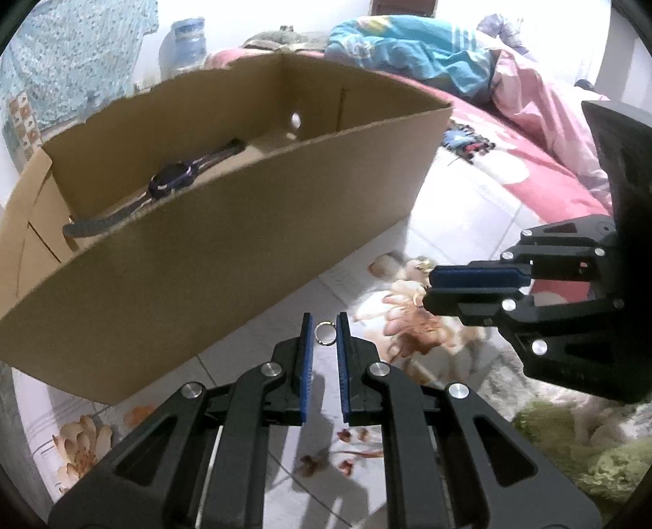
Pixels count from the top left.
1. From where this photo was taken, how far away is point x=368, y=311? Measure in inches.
6.8 inches
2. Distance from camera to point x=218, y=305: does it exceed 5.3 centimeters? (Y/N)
Y
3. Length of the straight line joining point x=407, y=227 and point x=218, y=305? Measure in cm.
17.4 centimeters
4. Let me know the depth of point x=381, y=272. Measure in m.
0.194 meters
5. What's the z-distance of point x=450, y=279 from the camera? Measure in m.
0.134 meters
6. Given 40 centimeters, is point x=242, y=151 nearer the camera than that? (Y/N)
Y
